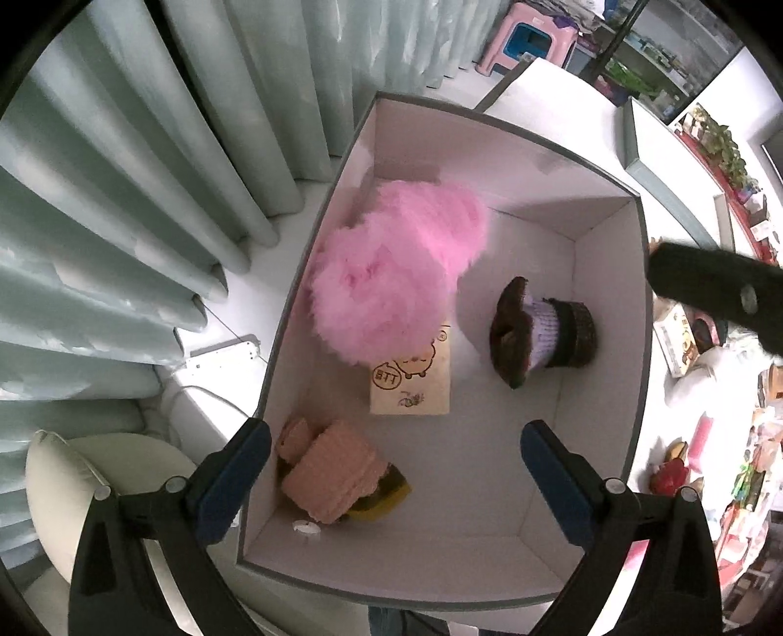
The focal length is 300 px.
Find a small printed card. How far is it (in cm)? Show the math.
Pixel: (416, 382)
Edge pixels: (373, 368), (450, 368)
Span in the image = 450 - 373 = 77 px
True span ≈ 5.0 cm
Depth = focal length * true span / span in the image = 300 * 5.0 / 77 = 19.5 cm
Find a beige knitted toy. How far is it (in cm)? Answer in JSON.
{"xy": [333, 475], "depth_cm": 15.5}
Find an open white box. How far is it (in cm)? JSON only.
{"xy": [612, 313], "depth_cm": 17.3}
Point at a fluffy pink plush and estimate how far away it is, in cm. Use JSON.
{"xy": [392, 274], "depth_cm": 12.7}
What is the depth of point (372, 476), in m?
0.164
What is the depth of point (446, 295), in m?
0.142
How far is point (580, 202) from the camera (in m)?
0.184
